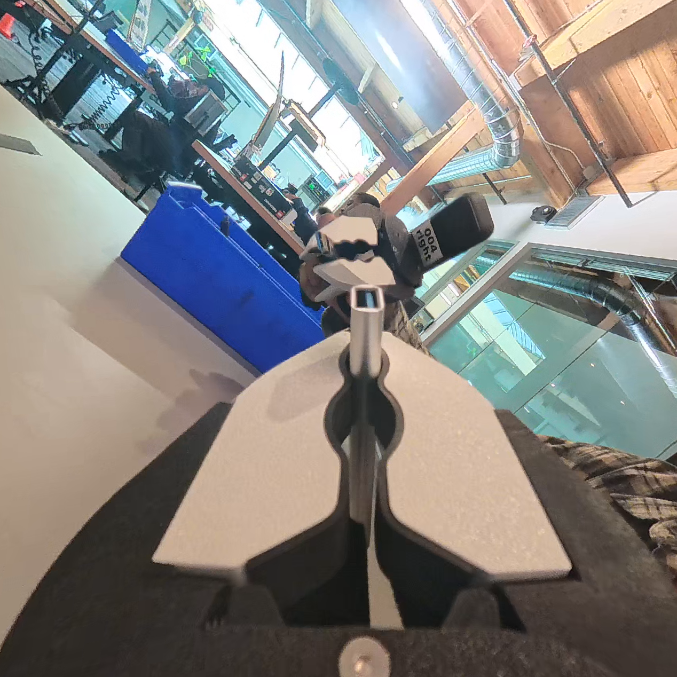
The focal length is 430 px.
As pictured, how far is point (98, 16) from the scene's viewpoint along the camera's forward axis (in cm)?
463.6

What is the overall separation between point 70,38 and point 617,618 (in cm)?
347.4

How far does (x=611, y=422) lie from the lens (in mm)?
3167

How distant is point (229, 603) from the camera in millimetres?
58

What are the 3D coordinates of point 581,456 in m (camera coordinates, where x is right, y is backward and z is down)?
(0.292, -0.482, 0.144)

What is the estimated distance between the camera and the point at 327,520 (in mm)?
68

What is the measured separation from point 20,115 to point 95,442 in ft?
1.96

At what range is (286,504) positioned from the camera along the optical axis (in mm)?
71

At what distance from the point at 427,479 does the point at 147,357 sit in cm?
36.4

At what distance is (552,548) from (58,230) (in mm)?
514

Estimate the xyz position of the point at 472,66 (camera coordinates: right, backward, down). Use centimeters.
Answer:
(109.2, -352.2, -212.0)

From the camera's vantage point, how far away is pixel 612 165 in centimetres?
398.2

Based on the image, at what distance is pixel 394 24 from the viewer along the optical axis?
3.97 m

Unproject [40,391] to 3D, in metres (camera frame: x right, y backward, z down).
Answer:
(-0.173, -0.265, 0.034)

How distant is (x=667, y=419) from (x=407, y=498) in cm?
370.7

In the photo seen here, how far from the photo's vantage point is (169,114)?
432.9 centimetres

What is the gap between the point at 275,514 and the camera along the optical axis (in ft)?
0.23
